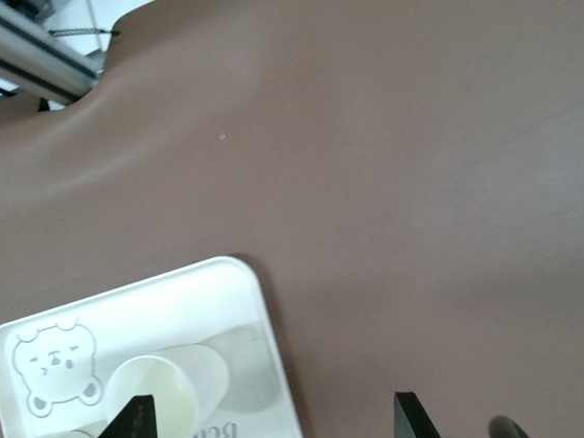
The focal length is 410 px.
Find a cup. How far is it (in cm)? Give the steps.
Pixel: (186, 378)
Opposite edges: (128, 360), (205, 419)
Size in the image = sqrt((205 - 128)**2 + (419 - 360)**2) = 97 px
Real size ~ 7.2 cm
Depth = focal length * real size / size in the image = 410 * 7.2 / 97 = 30.4 cm
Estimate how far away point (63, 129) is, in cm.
39.9
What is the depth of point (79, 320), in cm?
39.9
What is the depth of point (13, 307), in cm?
42.1
